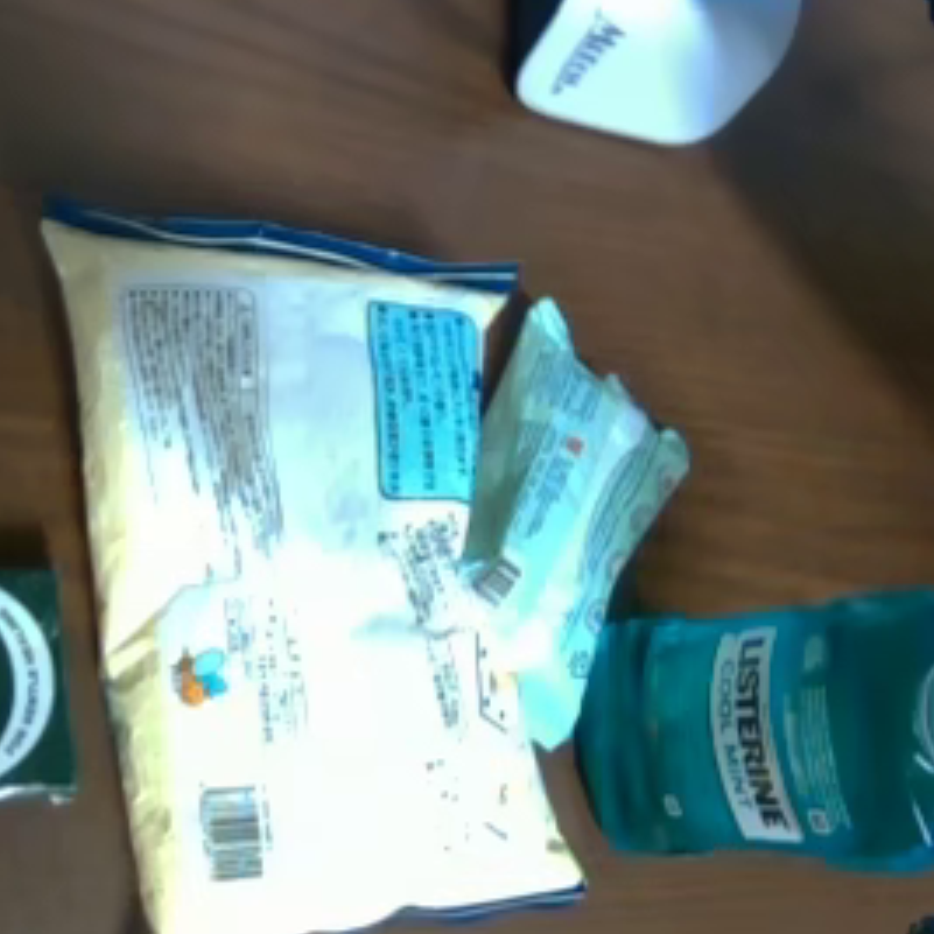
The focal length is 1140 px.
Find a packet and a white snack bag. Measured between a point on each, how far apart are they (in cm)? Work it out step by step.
Packet: pixel (582, 467), depth ≈ 36.0 cm
White snack bag: pixel (278, 344), depth ≈ 29.5 cm
Difference in the image plane ≈ 9.7 cm
Depth difference = 36.0 - 29.5 = 6.5 cm
Total distance = √(difference in the image plane² + depth difference²) = √(9.7² + 6.5²) = 11.7 cm
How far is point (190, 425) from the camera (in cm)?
29.9
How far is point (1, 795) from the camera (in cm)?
29.3
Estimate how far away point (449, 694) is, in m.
0.303
